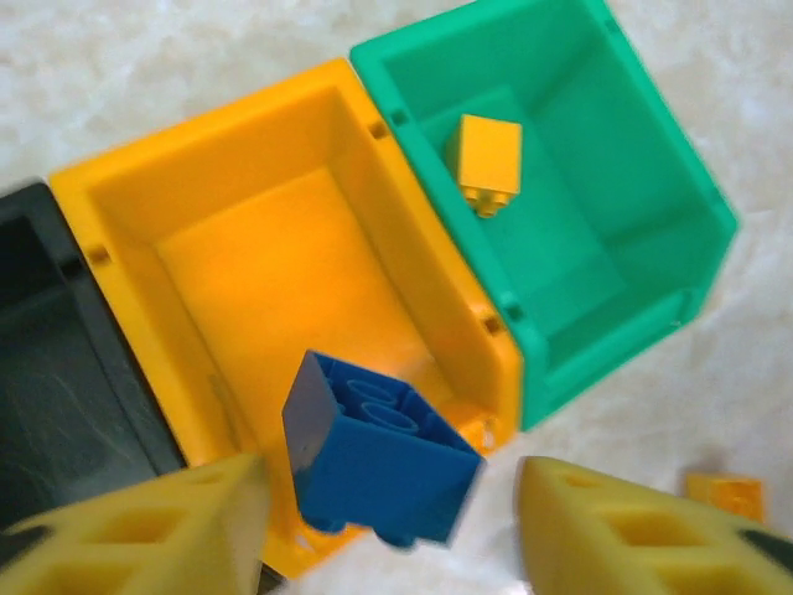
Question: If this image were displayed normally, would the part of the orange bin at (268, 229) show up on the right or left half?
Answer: Left

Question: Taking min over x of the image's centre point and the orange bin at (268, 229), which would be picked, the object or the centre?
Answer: The object

